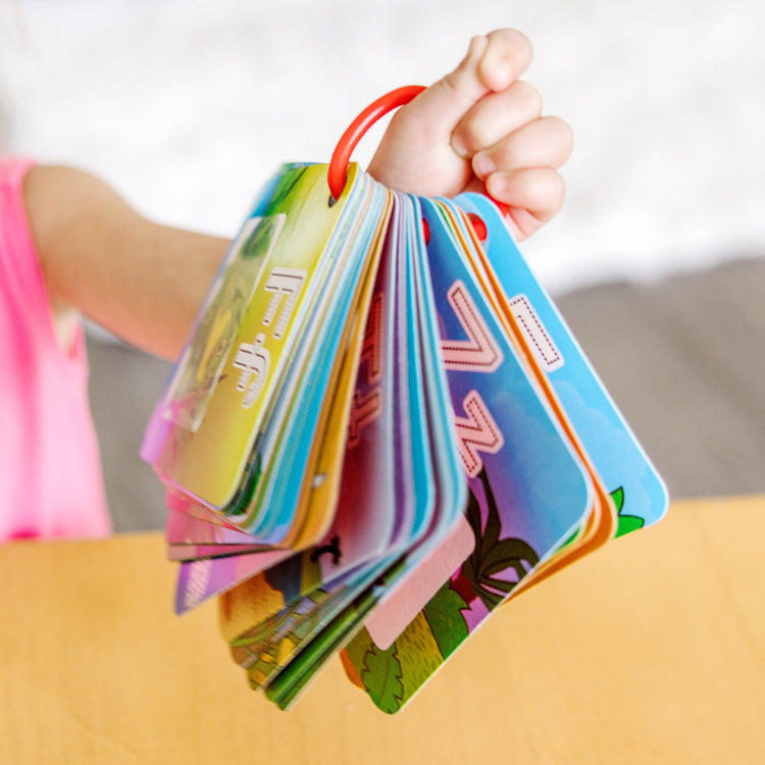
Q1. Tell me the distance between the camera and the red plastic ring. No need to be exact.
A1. That's 31cm.

